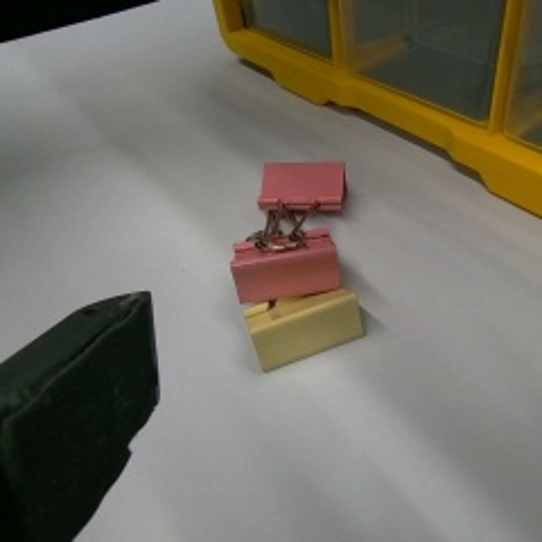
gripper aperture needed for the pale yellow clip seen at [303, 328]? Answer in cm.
2

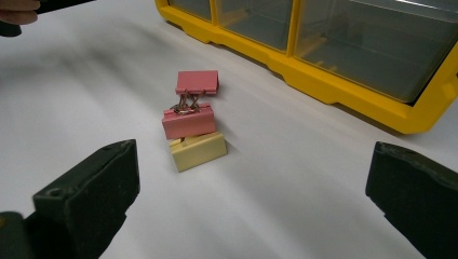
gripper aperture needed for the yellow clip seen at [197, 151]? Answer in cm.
2

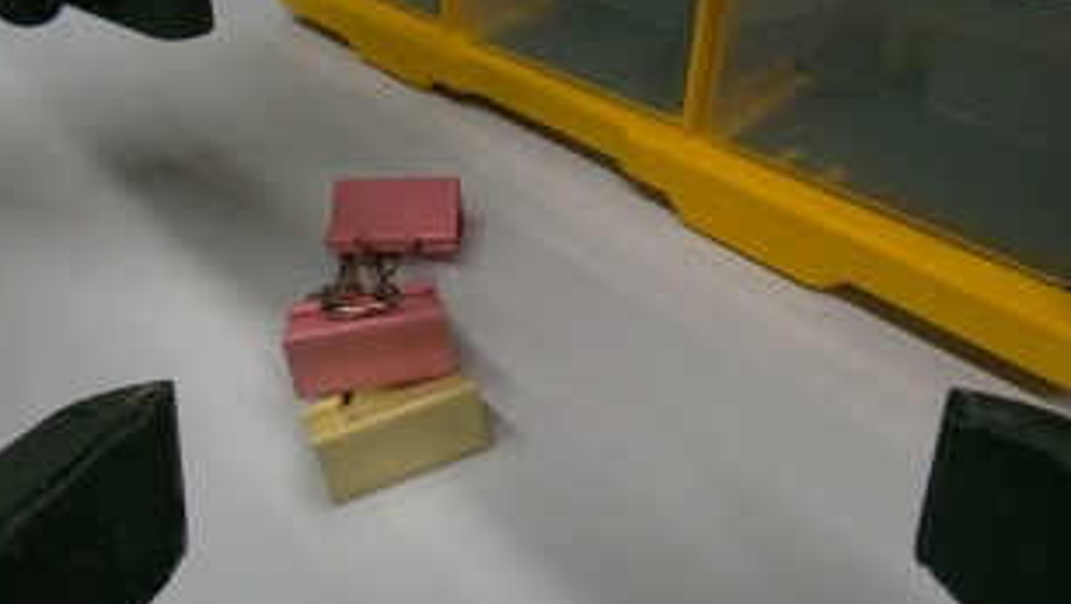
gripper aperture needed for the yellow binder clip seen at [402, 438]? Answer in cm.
2

